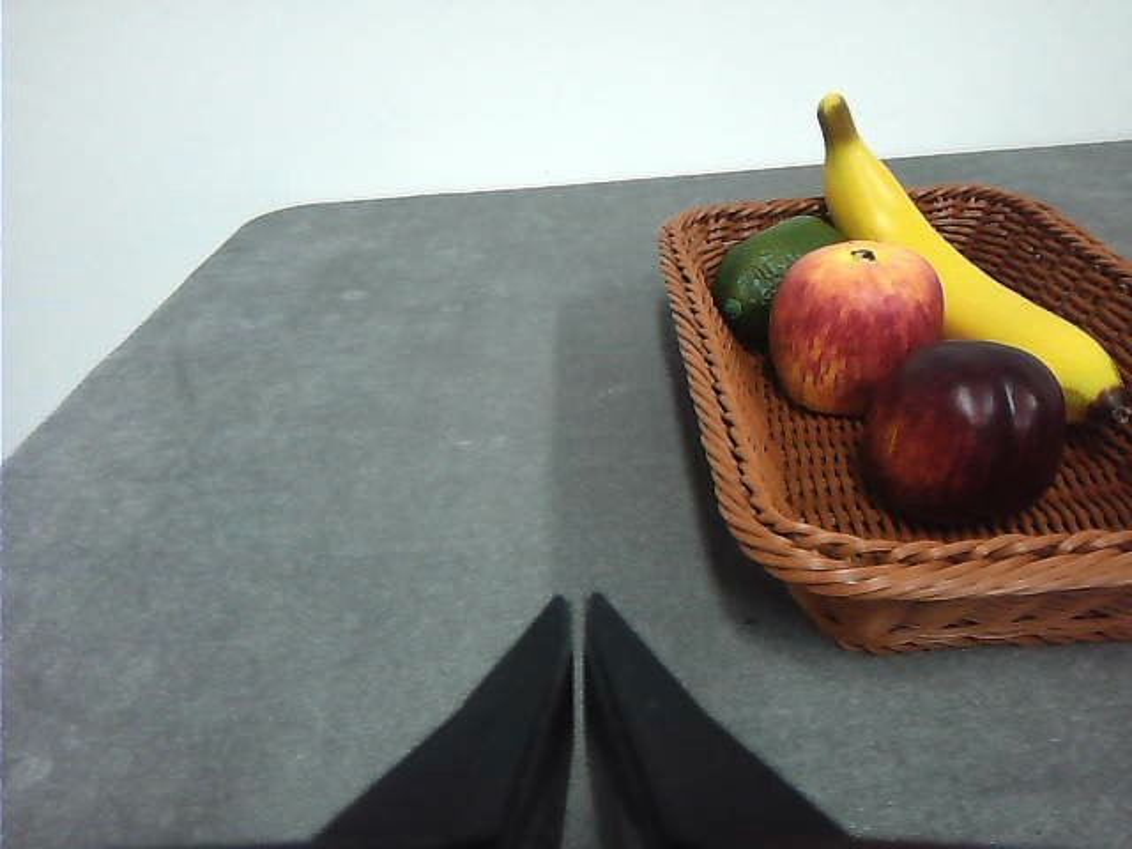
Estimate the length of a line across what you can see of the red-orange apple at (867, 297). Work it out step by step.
Physical size ≈ 7.5 cm
Edge pixels: (782, 384), (914, 251)
Apparent size = √((914 - 782)² + (384 - 251)²) = 187 px
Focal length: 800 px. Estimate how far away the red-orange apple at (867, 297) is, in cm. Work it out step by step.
Depth = focal length · physical size / apparent size = 800 · 7.5 / 187 = 32.1 cm
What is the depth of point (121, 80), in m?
0.652
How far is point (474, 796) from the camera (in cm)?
7.3
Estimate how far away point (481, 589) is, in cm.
29.4
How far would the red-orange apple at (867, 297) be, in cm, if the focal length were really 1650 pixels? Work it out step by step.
Depth = focal length · physical size / apparent size = 1650 · 7.5 / 187 = 66.2 cm
